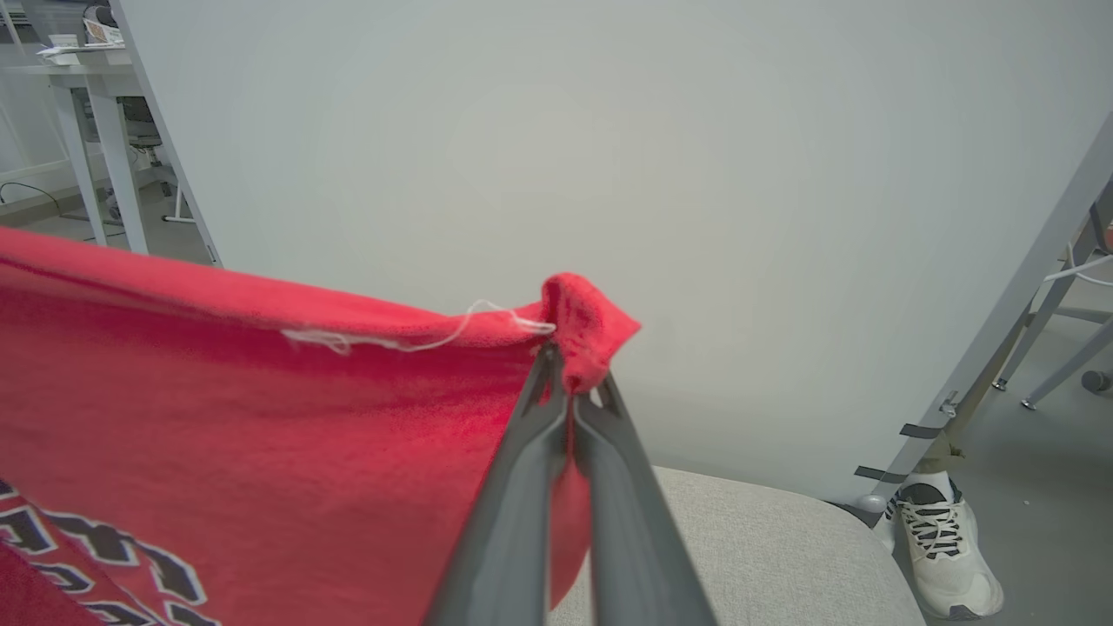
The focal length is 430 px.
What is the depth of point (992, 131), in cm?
36.3
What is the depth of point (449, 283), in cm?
65.8
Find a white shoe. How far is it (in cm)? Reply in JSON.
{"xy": [943, 549], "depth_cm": 72.0}
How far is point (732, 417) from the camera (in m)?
0.614
